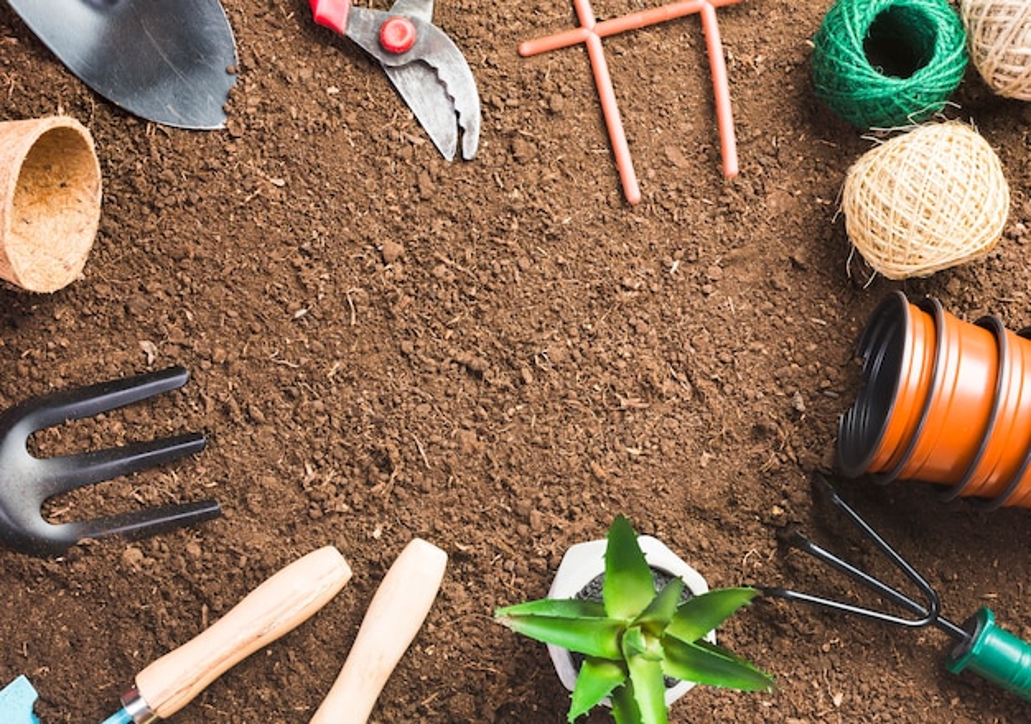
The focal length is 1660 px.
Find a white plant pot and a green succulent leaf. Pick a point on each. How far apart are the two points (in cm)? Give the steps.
White plant pot: pixel (593, 568), depth ≈ 75.3 cm
Green succulent leaf: pixel (569, 631), depth ≈ 68.6 cm
Offset in the image plane ≈ 2.2 cm
Depth offset = 75.3 − 68.6 = 6.7 cm
Distance = √(offset in the image plane² + depth offset²) = √(2.2² + 6.7²) = 7.1 cm
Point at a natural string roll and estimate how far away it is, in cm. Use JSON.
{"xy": [926, 201], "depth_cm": 73.2}
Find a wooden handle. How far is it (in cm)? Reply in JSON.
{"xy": [244, 629], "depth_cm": 74.5}
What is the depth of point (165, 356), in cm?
79.3
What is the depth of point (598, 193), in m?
0.804
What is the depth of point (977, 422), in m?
0.730
